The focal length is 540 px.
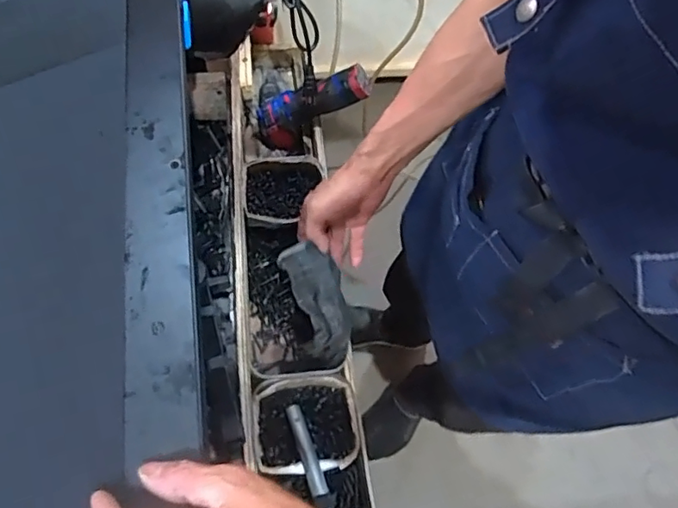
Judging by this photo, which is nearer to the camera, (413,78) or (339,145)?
(413,78)

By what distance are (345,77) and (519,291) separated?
1.573ft

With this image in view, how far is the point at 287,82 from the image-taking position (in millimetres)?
984

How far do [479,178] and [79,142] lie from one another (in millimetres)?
439

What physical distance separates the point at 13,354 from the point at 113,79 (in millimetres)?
369

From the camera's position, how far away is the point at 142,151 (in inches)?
19.00

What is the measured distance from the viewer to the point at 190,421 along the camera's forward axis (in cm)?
41.3

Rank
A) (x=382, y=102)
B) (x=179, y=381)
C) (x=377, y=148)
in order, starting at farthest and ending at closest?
(x=382, y=102)
(x=377, y=148)
(x=179, y=381)

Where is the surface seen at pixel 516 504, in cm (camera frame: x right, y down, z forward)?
(36.7, 52.4, 129.0)

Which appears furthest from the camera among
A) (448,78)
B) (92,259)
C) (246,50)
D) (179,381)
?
(246,50)

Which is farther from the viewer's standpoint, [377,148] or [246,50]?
[246,50]

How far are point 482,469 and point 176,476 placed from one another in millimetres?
1076

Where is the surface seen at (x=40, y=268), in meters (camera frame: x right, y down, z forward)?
(-0.374, 0.017, 0.651)

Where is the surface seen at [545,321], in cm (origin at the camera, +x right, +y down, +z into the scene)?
(16.2, 5.1, 46.7)

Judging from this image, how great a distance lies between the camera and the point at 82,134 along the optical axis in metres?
0.59

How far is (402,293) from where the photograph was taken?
4.034 feet

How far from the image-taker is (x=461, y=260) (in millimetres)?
576

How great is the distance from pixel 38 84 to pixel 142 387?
1.101ft

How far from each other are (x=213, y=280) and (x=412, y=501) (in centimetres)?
75.6

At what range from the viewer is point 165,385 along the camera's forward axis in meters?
0.41

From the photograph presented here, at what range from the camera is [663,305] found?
28.5 centimetres

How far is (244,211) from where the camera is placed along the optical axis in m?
0.75

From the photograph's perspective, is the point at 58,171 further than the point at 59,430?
No
